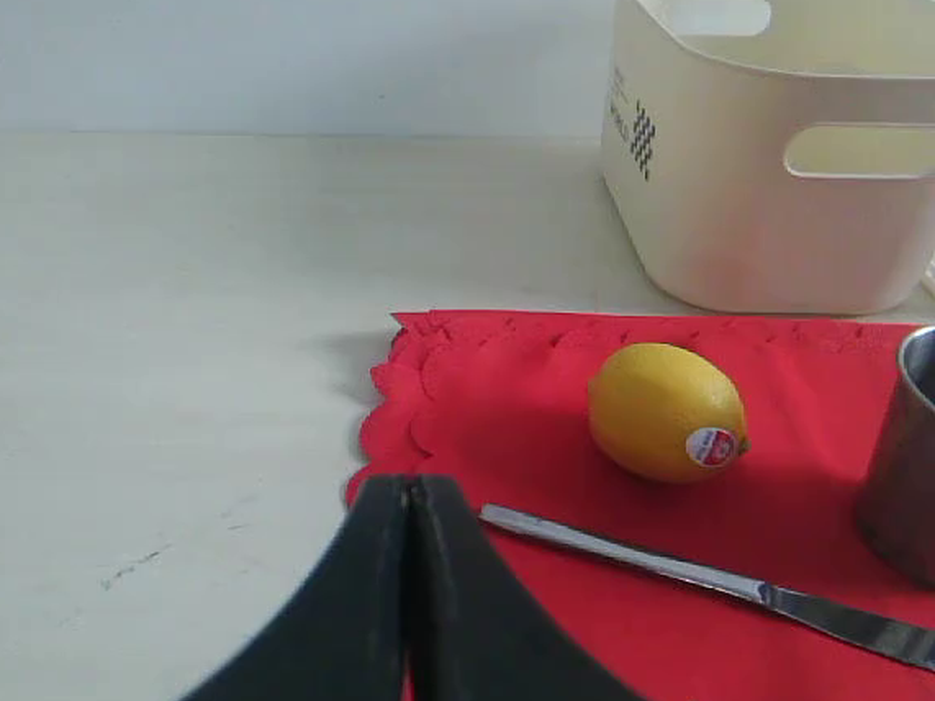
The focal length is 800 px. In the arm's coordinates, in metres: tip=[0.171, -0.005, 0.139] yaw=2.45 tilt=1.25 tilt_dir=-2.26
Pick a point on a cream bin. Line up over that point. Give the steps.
Cream bin: at (772, 144)
Going straight down, the gripper lands: below the picture
Error right in the picture ≈ 0.173 m
Error up in the picture ≈ 0.288 m
Picture right, in the arm's axes = (cos(yaw), sin(yaw)) = (cos(2.45), sin(2.45)) = (-0.770, 0.638)
Picture up, in the arm's axes = (-sin(yaw), cos(yaw)) = (-0.638, -0.770)
Move = error right * picture right + error up * picture up = 0.173 * (-0.770, 0.638) + 0.288 * (-0.638, -0.770) = (-0.317, -0.111) m
Target = tip + move = (0.171, -0.005) + (-0.317, -0.111) = (-0.146, -0.116) m
Length of the move = sqrt((-0.317)^2 + (-0.111)^2) = 0.336 m
Lined up to begin with (within 0.02 m)? 0.336 >= 0.02, so no
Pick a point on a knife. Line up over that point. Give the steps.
Knife: at (706, 578)
Going straight down, the gripper lands: below the picture
Error right in the picture ≈ 0.111 m
Error up in the picture ≈ 0.105 m
Picture right, in the arm's axes = (cos(yaw), sin(yaw)) = (cos(2.45), sin(2.45)) = (-0.770, 0.638)
Picture up, in the arm's axes = (-sin(yaw), cos(yaw)) = (-0.638, -0.770)
Move = error right * picture right + error up * picture up = 0.111 * (-0.770, 0.638) + 0.105 * (-0.638, -0.770) = (-0.152, -0.010) m
Target = tip + move = (0.171, -0.005) + (-0.152, -0.010) = (0.019, -0.015) m
Length of the move = sqrt((-0.152)^2 + (-0.010)^2) = 0.152 m
Lined up to begin with (within 0.02 m)? 0.152 >= 0.02, so no
